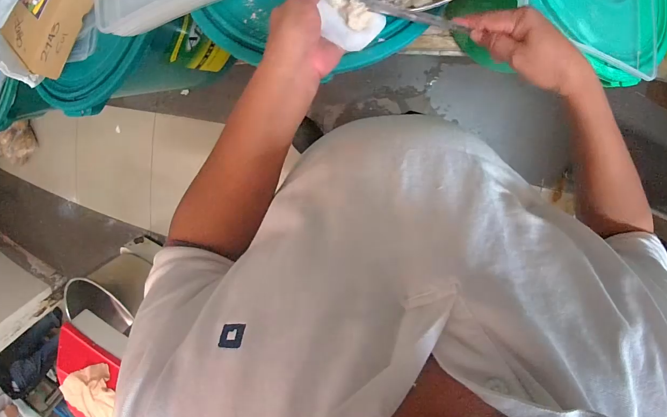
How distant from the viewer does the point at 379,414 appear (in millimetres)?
125

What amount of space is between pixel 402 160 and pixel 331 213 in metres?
0.077

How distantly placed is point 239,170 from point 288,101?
80 millimetres

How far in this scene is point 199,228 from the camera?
0.309m

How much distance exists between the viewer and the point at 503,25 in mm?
255

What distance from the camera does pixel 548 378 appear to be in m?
0.128

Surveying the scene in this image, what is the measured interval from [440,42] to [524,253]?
882 mm

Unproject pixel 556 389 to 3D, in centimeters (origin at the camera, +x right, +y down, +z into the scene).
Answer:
(11.1, 9.8, 12.2)

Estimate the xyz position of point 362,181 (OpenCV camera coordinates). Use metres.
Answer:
(0.023, -0.022, 0.260)

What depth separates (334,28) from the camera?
0.335 metres

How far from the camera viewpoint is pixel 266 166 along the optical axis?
12.27 inches

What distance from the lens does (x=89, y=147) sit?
4.903 feet

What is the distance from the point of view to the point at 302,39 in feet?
0.915

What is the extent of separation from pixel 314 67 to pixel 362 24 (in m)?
0.094

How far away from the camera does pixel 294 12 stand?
0.272 m

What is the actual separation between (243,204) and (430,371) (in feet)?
0.731

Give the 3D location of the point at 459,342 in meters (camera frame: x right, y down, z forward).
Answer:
(0.065, 0.073, 0.157)
